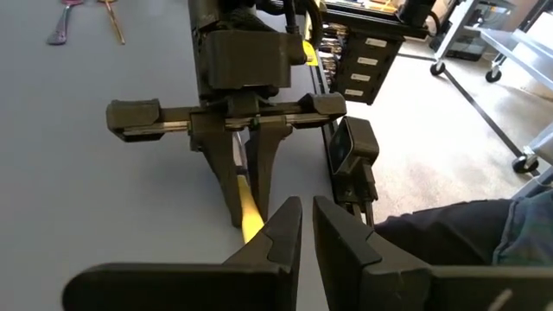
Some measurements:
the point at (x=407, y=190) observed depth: 57.1 in
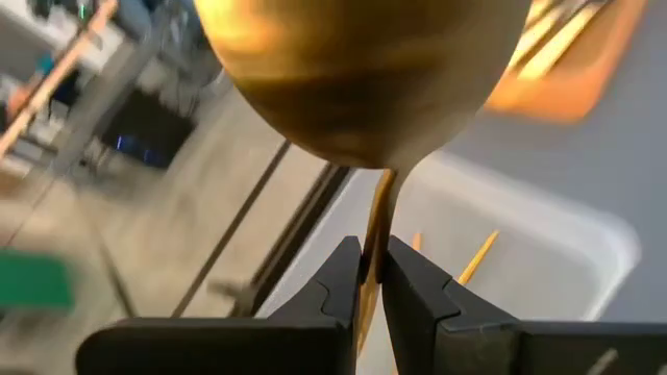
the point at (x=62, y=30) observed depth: 93.3 in
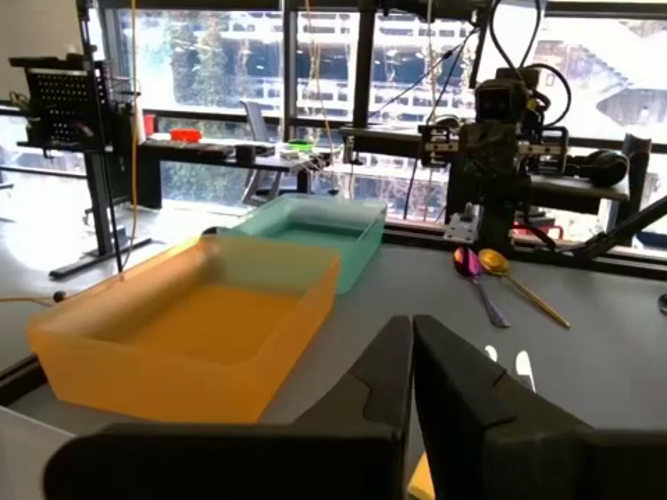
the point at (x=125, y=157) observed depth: 92.5 in
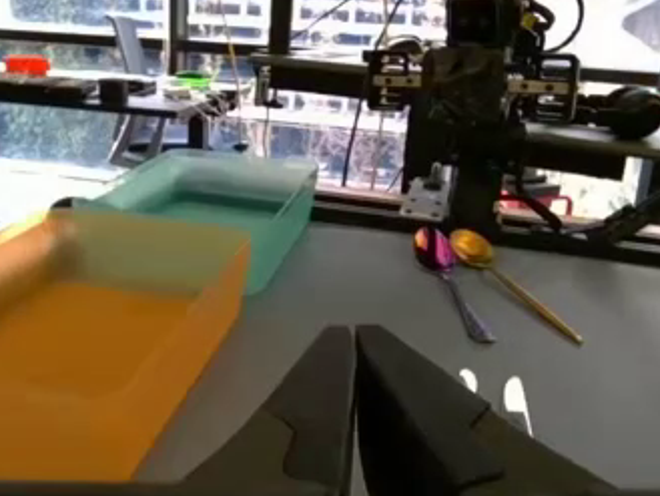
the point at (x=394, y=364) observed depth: 3.5 in
